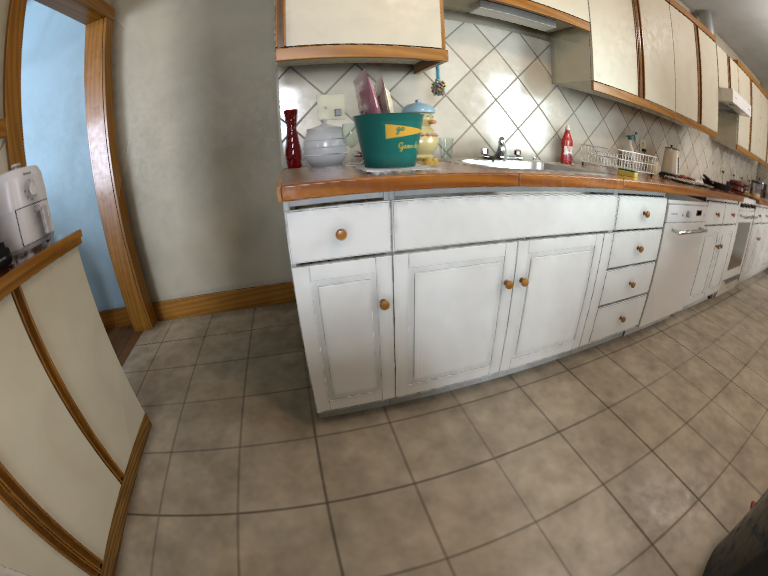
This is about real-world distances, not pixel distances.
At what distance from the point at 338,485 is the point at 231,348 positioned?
1085 mm

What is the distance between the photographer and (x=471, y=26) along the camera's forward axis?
4.259 feet

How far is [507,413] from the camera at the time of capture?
4.247 ft

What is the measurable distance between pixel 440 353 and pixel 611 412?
33.21 inches

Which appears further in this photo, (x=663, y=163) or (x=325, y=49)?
(x=663, y=163)

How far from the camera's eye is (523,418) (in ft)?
4.13

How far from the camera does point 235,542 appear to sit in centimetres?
79.2

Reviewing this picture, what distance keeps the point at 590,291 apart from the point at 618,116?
4.438 ft

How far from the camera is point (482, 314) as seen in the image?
1.20 m

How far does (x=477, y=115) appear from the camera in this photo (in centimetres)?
150.2

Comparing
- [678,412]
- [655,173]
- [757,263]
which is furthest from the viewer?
[757,263]

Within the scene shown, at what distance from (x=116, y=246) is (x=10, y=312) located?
142.5 centimetres

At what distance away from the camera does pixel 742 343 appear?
1.43 meters

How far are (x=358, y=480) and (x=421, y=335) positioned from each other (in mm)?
552

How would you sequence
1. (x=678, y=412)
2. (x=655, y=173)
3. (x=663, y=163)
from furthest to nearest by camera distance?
1. (x=663, y=163)
2. (x=655, y=173)
3. (x=678, y=412)

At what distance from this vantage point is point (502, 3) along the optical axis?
1014mm

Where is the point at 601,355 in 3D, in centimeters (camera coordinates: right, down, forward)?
(117.1, 36.3, 157.3)

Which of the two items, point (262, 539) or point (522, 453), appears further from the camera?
point (522, 453)

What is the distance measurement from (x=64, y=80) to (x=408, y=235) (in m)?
2.44

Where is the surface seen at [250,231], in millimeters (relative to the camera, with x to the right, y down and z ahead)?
(-838, -355, 2030)

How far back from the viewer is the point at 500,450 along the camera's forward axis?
112.5 cm

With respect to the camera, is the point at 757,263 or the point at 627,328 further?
the point at 757,263

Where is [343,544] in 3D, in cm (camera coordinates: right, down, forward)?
(-12.0, 76.3, 82.1)
